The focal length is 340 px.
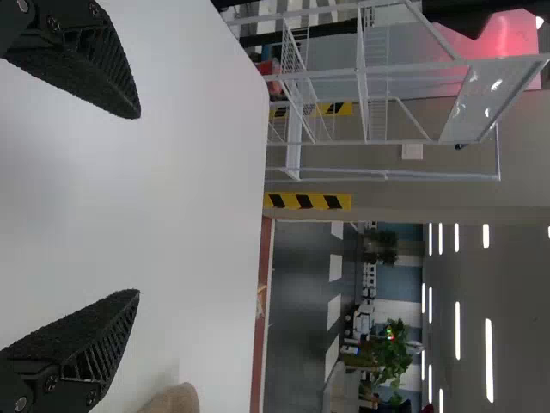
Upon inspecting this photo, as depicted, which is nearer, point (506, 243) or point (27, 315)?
point (27, 315)

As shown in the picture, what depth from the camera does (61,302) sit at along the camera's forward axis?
231 millimetres

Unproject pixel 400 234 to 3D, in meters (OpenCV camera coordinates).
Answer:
(4.416, 1.097, 11.847)

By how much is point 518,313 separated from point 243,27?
4724 millimetres

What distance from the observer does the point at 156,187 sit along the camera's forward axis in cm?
32.7

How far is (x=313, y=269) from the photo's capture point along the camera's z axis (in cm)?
520.1

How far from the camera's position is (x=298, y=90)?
209.3 centimetres

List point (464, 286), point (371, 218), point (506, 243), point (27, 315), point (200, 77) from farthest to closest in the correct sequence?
point (464, 286)
point (506, 243)
point (371, 218)
point (200, 77)
point (27, 315)

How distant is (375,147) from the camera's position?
216.0 centimetres

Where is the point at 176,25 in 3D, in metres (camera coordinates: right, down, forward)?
(-0.103, -0.187, 0.352)

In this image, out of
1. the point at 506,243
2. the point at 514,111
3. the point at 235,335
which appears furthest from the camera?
the point at 506,243

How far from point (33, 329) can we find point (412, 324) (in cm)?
1234.8

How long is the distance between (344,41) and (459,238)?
21.574ft

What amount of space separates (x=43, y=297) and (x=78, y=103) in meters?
0.14

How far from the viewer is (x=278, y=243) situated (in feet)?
11.60

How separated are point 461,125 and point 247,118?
49.25 inches

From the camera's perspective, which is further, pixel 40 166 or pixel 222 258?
pixel 222 258

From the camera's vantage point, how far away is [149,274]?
31.8 cm

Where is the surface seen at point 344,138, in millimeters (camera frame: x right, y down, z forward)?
(462, -432, 2238)

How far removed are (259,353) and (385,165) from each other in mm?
1926

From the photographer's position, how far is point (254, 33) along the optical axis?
8.783 ft

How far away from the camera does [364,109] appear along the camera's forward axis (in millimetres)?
1548
